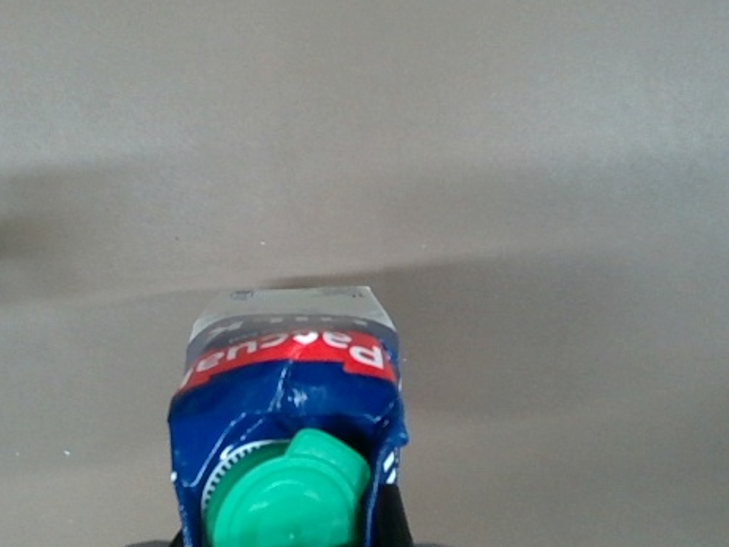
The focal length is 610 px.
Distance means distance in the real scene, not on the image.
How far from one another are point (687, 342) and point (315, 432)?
1.121 ft

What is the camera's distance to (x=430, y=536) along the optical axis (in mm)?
390

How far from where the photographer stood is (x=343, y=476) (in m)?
0.118

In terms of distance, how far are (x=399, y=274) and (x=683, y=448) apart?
220 mm

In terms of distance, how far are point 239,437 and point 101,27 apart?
294 mm

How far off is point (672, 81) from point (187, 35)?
27.6 centimetres

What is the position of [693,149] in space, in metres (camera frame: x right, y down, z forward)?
(0.193, -0.073, 0.371)

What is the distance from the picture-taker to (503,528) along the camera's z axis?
394 millimetres

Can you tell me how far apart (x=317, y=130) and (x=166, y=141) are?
0.084m

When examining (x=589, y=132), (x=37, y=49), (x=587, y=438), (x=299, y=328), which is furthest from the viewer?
(x=587, y=438)

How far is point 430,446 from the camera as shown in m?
0.382

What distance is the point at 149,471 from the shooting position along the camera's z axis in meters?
0.368

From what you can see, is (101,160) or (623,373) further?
(623,373)

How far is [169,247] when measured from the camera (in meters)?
0.351

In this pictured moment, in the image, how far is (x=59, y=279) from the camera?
0.348 meters

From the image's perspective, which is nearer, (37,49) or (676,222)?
(37,49)

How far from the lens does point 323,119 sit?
350mm

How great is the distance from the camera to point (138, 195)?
0.346m

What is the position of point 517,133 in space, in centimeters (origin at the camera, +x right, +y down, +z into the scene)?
(8.8, -8.0, 36.1)

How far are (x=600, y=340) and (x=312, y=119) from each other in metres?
0.220

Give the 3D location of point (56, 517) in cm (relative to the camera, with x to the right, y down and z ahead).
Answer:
(-19.3, 15.3, 36.6)

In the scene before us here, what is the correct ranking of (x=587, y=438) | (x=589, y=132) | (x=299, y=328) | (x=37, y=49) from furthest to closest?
(x=587, y=438)
(x=589, y=132)
(x=37, y=49)
(x=299, y=328)

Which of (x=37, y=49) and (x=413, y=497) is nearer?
(x=37, y=49)
